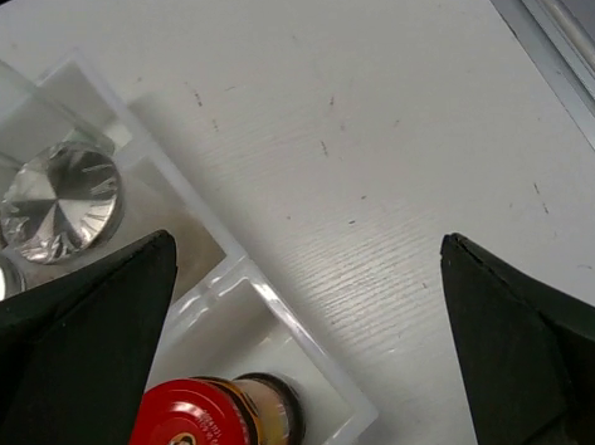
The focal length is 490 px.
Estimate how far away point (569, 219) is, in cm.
35.7
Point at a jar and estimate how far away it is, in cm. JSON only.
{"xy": [211, 430], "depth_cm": 22.2}
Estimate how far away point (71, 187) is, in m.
0.260
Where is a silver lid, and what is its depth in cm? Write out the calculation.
Position in the image: (61, 206)
Opposite edges: (0, 228), (118, 176)
Size in the image = √((118 − 0)² + (228 − 176)²) = 129 px
Actual size ≈ 7.0 cm
Distance = focal length × actual size ÷ size in the image = 490 × 7.0 ÷ 129 = 26.6 cm
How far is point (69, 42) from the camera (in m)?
0.508
